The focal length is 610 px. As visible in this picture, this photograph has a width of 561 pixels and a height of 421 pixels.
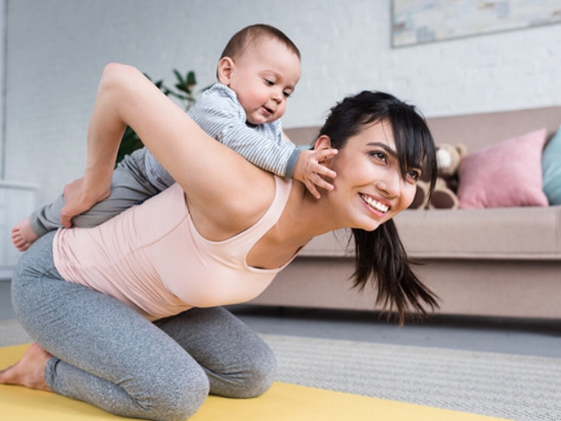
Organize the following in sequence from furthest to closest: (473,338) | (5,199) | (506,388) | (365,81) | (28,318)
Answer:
(5,199) > (365,81) > (473,338) > (506,388) > (28,318)

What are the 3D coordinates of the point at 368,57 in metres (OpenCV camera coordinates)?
(0.59, -1.03, 4.08)

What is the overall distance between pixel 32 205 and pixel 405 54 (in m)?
3.51

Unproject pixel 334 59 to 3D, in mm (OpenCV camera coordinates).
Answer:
(373, -1039, 4209)

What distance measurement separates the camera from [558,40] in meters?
3.52

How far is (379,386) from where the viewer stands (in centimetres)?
169

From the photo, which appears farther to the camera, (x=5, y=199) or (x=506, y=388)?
(x=5, y=199)

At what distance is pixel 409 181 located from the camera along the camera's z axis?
117 cm

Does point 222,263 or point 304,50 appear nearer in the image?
point 222,263

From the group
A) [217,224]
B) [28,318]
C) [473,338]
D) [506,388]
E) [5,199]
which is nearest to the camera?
[217,224]

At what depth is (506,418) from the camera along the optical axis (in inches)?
53.3

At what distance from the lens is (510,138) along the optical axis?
10.00 feet

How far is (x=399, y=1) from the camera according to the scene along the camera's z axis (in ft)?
12.9

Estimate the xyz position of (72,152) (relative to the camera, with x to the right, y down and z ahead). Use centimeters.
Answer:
(-186, -52, 542)

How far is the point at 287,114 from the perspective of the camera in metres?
4.39

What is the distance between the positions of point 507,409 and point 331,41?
10.6 ft

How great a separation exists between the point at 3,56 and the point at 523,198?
5.05 m

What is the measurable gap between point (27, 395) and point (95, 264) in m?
0.35

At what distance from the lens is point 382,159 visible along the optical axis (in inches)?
44.4

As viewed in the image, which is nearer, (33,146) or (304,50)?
(304,50)

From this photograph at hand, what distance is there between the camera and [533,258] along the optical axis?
2.37 metres

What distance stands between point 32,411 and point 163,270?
39cm

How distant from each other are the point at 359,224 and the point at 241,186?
0.23 meters
